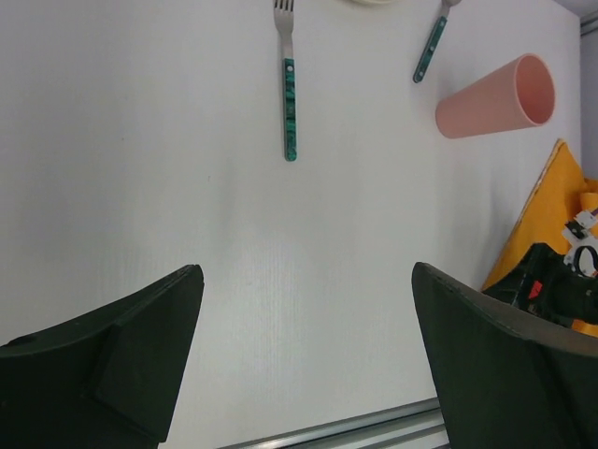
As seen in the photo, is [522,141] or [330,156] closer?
[330,156]

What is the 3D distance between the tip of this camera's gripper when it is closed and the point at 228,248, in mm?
239

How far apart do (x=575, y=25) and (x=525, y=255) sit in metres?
0.561

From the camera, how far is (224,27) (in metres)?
0.385

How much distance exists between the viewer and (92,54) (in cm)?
32.5

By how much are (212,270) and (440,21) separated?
483 mm

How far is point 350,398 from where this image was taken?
0.442 metres

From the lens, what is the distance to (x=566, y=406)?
61 millimetres

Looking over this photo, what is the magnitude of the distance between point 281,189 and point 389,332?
9.24 inches

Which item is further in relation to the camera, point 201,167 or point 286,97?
point 286,97

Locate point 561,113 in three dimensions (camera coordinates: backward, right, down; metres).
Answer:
(-0.704, 0.502, -0.217)

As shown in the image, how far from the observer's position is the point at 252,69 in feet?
1.304

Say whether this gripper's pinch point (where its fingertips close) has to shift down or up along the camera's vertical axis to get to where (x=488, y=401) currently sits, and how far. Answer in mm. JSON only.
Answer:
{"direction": "down", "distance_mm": 23}

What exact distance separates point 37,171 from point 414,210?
42.5 cm

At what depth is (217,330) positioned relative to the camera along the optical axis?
0.367 m

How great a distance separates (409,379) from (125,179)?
1.394ft

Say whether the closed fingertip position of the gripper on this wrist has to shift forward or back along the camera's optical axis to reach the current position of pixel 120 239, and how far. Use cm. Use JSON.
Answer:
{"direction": "forward", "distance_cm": 18.0}

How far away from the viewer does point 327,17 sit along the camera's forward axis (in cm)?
44.7

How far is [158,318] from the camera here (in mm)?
106

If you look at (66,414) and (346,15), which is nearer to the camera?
(66,414)

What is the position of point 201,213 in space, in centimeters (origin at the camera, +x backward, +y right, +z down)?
(-36.3, -10.2, -1.1)

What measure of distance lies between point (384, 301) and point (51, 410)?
43.8cm

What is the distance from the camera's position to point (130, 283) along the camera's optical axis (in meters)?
0.331

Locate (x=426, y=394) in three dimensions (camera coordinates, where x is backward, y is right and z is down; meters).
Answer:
(-0.503, 0.170, 0.234)

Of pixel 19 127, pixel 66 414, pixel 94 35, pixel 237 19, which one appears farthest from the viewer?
pixel 237 19

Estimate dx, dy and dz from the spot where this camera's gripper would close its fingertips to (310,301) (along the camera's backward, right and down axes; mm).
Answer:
(-269, 7, 68)

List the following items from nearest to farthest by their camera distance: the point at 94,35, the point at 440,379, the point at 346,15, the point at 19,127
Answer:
1. the point at 440,379
2. the point at 19,127
3. the point at 94,35
4. the point at 346,15
